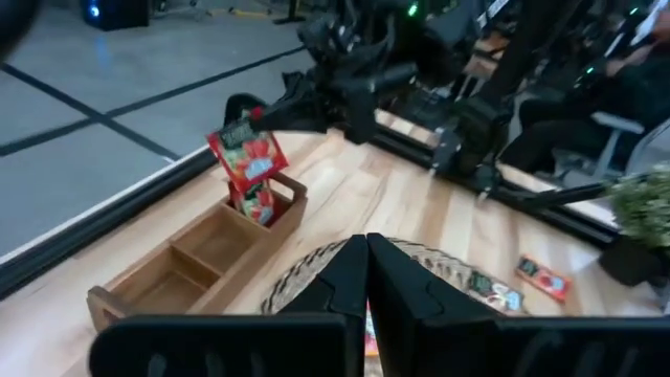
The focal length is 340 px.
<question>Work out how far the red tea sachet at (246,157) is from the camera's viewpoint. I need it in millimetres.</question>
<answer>387 mm</answer>
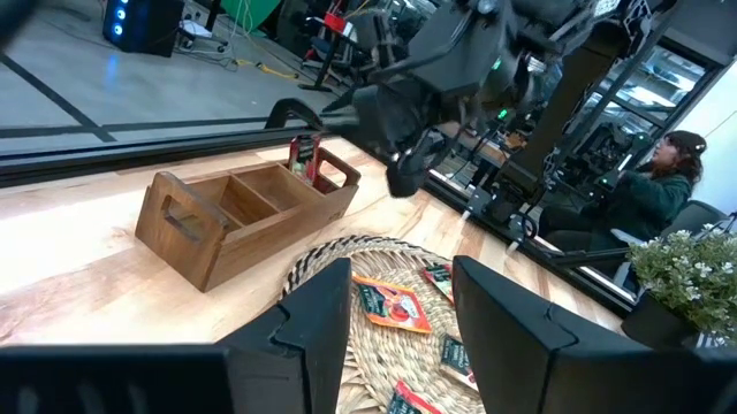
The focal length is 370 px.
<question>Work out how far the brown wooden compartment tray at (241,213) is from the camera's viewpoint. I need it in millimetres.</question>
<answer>354 mm</answer>
